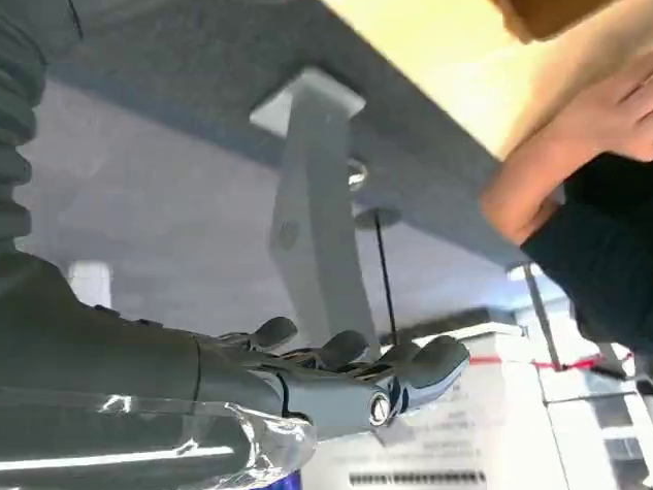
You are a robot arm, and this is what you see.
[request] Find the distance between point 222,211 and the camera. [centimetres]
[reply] 237cm
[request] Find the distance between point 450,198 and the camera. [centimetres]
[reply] 252cm
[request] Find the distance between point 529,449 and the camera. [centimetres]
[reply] 495cm
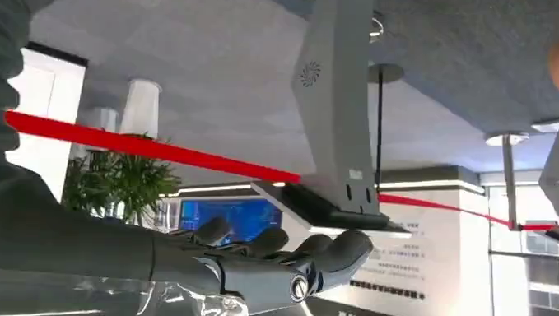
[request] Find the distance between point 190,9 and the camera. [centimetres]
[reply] 184cm
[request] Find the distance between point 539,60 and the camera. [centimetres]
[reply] 218cm
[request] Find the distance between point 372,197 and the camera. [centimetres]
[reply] 121cm
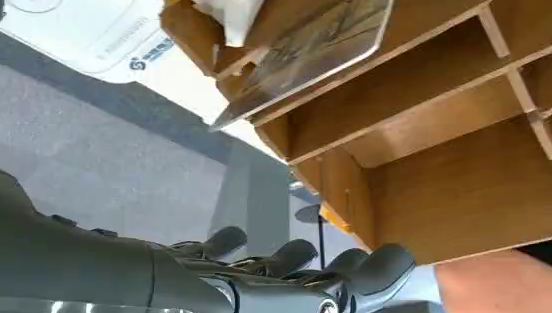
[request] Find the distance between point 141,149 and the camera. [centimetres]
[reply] 192cm
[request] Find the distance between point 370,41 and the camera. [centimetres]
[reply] 10cm
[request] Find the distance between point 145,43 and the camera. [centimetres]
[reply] 24cm
